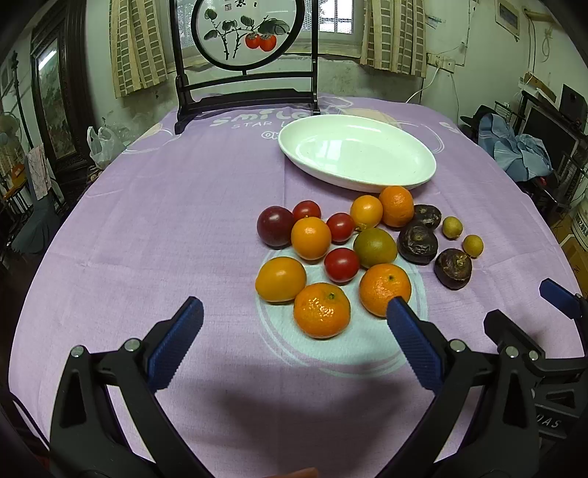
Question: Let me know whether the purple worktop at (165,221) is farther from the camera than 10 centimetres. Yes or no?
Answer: yes

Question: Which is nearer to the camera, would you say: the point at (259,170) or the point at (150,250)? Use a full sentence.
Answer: The nearer to the camera, of the point at (259,170) and the point at (150,250), is the point at (150,250).

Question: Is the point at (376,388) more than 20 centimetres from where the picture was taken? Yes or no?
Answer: no

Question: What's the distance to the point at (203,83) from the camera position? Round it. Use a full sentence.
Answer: By my estimate, the point at (203,83) is 45 centimetres from the camera.

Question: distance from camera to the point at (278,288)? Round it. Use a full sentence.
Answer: The picture puts the point at (278,288) at a depth of 17 centimetres.

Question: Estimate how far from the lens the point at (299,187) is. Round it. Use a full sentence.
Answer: The estimated depth of the point at (299,187) from the camera is 29 centimetres.

